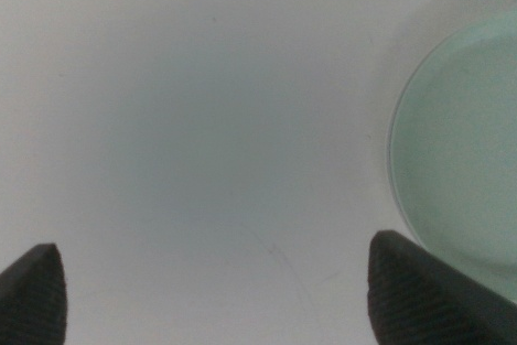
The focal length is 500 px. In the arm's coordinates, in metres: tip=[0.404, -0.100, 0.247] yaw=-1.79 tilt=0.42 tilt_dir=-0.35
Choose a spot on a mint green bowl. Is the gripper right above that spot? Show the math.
Mint green bowl: pixel (474, 131)
Where the gripper would land: (196, 208)
Gap right in the image ≈ 0.187 m
Gap up in the image ≈ 0.047 m
Image right, in the arm's axes = (cos(yaw), sin(yaw)) = (cos(-1.79), sin(-1.79)) = (-0.217, -0.976)
Image up, in the arm's axes = (-sin(yaw), cos(yaw)) = (0.976, -0.217)
Move = gap right × image right + gap up × image up = 0.187 × (-0.217, -0.976) + 0.047 × (0.976, -0.217) = (0.005, -0.193) m
Goal = tip + move = (0.404, -0.100) + (0.005, -0.193) = (0.409, -0.293) m
Distance to move = √(0.005² + (-0.193)²) = 0.193 m
Lined up (within 0.02 m)? 0.193 ≥ 0.02, so no
